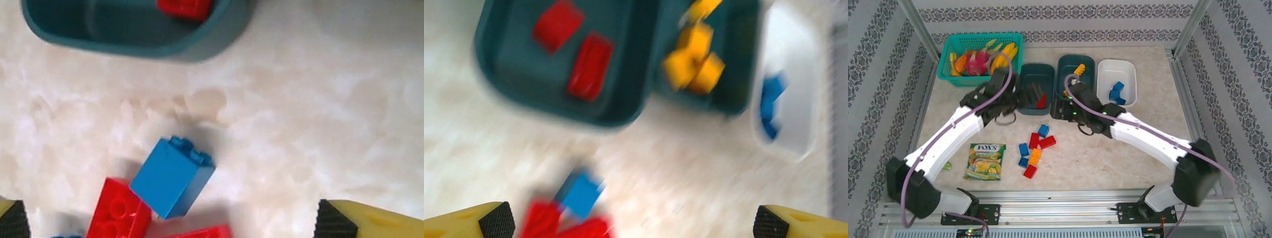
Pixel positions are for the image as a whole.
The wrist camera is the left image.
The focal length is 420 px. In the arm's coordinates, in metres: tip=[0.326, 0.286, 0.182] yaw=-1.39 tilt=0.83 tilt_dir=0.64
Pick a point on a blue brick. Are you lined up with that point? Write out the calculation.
Blue brick: at (172, 176)
Spot straight below the gripper: (301, 195)
Offset right in the image ~ -0.069 m
Offset up in the image ~ 0.012 m
Image right, in the arm's axes = (cos(yaw), sin(yaw)) = (cos(-1.39), sin(-1.39)) = (0.180, -0.984)
Image up, in the arm's axes = (-sin(yaw), cos(yaw)) = (0.984, 0.180)
Move = offset right * image right + offset up * image up = -0.069 * (0.180, -0.984) + 0.012 * (0.984, 0.180) = (-0.001, 0.070) m
Target = tip + move = (0.326, 0.286) + (-0.001, 0.070) = (0.325, 0.356) m
Length of the move = sqrt((-0.001)**2 + 0.070**2) = 0.070 m
Lined up (within 0.02 m)? 0.070 >= 0.02, so no
